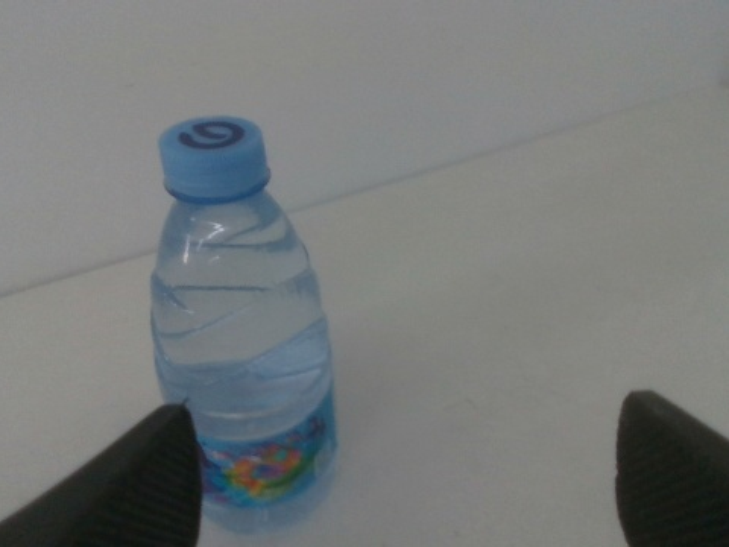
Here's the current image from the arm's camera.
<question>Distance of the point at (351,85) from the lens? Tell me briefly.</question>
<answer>Approximately 479 millimeters.</answer>
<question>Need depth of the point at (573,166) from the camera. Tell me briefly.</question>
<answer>The depth is 546 millimeters.</answer>
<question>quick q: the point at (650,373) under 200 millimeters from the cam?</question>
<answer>no</answer>
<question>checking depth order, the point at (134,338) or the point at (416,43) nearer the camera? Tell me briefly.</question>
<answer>The closer one is the point at (134,338).</answer>
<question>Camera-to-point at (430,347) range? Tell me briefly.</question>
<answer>That's 381 millimeters.</answer>
